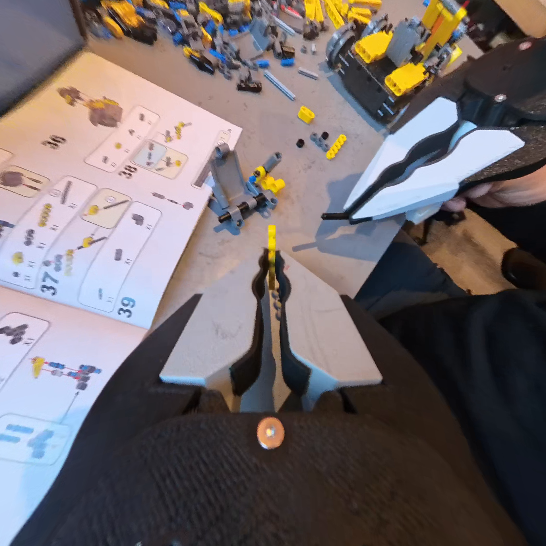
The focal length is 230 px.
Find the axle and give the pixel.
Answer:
(332, 216)

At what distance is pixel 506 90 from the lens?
143 millimetres

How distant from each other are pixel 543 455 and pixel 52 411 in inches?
10.84

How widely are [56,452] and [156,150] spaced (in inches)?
7.19

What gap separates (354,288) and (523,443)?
14.5cm

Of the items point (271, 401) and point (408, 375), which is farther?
point (271, 401)

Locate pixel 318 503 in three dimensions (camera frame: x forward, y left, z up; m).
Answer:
(0.041, -0.008, -0.041)

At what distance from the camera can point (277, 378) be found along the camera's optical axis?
0.15 m

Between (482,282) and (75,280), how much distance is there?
5.876ft

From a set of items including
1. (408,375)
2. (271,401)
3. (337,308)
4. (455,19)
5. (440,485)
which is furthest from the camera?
(455,19)

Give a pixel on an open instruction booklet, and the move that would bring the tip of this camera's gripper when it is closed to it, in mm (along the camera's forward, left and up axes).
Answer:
(88, 183), offset (-12, 112, 40)

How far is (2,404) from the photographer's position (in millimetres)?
96

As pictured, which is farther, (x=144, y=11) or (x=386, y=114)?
(x=386, y=114)

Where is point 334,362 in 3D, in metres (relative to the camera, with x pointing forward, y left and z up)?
(0.069, -0.018, -0.027)

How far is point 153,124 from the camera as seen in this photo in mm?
177

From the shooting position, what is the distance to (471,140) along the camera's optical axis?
0.14 m

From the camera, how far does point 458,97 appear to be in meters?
0.16

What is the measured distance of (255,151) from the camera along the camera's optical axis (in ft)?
0.67

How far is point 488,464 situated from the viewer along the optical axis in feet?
0.52
